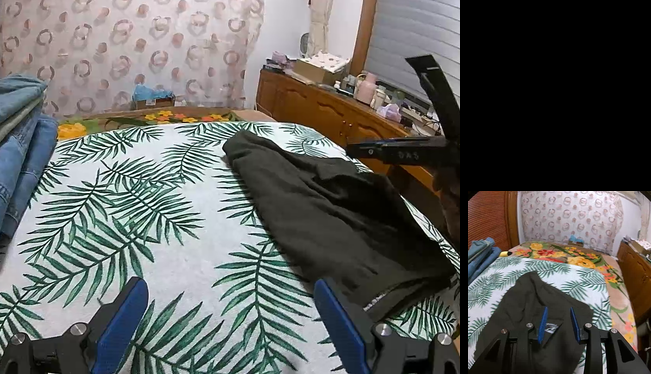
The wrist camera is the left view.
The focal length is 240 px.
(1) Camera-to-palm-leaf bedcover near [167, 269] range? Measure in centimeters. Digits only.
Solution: 15.5
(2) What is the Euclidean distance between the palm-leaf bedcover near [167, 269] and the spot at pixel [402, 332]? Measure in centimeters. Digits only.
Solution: 18.9
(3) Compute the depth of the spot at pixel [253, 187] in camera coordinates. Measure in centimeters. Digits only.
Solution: 23.5
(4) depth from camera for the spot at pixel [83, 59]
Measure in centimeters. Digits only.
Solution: 136.7
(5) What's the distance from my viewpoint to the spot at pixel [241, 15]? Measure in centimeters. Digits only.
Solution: 161.2
